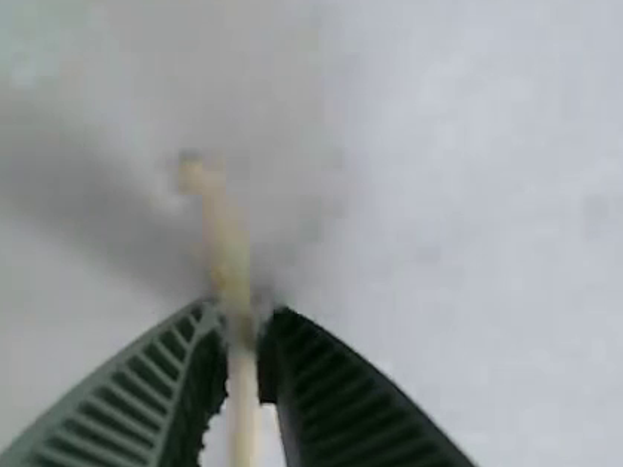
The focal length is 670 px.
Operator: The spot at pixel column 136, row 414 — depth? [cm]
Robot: about 10cm
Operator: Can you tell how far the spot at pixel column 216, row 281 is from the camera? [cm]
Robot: about 14cm
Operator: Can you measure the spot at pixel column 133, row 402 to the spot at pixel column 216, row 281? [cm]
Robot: about 4cm
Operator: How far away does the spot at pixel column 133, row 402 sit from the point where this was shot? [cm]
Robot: about 10cm
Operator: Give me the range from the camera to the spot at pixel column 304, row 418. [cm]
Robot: about 10cm
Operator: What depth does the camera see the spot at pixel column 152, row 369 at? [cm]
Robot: about 11cm
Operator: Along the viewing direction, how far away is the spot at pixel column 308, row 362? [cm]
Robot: about 12cm
